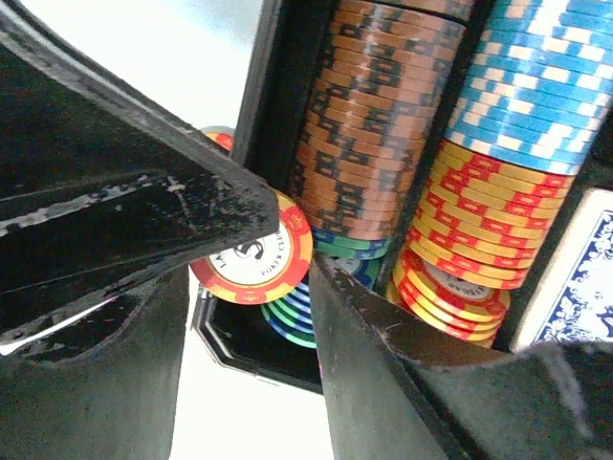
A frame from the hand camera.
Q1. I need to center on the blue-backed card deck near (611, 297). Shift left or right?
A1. right

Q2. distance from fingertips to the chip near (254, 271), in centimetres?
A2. about 1.2 centimetres

